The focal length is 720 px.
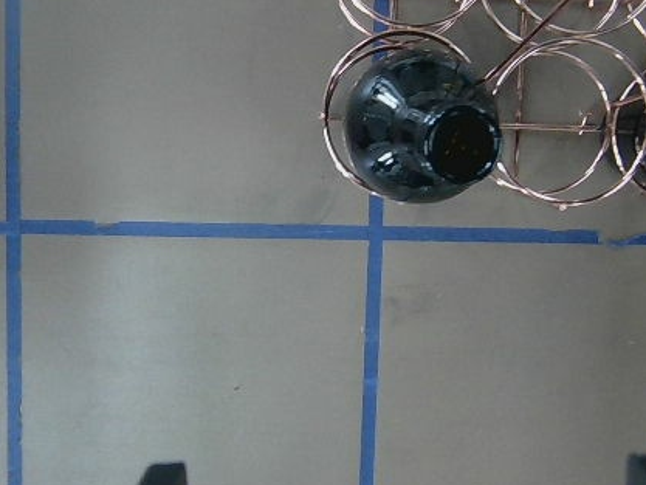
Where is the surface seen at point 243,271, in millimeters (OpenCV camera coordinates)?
(-54, 20, 494)

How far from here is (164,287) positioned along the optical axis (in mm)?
496

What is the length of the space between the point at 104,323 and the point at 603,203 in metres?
0.349

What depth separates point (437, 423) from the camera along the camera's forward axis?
506mm

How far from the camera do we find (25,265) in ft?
1.626

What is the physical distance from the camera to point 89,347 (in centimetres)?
50.2

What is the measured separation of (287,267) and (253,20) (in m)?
0.166

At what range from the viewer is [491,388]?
0.502 metres

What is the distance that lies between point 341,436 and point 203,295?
137 mm

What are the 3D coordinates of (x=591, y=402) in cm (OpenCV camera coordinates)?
(18.7, 11.1, 50.3)

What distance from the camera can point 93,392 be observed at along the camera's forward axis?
50.6 centimetres

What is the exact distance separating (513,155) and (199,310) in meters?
0.238

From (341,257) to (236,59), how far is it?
0.150m

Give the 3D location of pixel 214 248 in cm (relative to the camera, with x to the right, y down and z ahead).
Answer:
(-7.3, 0.4, 49.2)

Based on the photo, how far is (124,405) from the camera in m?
0.507

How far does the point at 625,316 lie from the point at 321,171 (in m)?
0.233

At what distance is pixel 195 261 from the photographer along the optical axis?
0.493 meters

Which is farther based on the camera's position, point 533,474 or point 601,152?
point 533,474

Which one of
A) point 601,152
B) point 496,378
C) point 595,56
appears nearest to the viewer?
point 601,152

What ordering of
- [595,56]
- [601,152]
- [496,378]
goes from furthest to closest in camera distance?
[496,378], [595,56], [601,152]

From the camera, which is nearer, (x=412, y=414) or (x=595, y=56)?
(x=595, y=56)

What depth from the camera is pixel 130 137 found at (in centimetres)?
48.3
